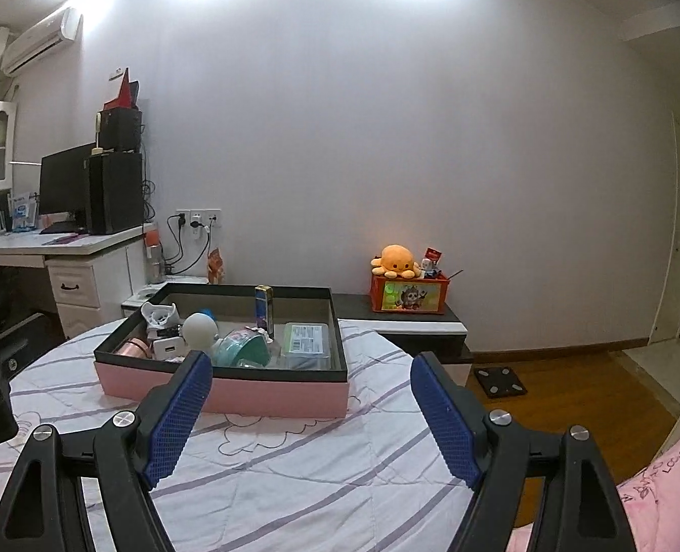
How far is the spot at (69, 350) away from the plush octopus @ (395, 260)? approximately 3.8 ft
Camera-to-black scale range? approximately 4.7 ft
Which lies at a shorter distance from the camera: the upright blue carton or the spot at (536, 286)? the upright blue carton
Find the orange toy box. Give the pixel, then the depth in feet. (409, 295), 4.3 ft
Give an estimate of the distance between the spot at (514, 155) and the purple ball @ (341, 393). The camera can't see the purple ball from here.
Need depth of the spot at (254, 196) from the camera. approximately 4.5 ft
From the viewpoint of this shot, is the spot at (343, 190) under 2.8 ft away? no
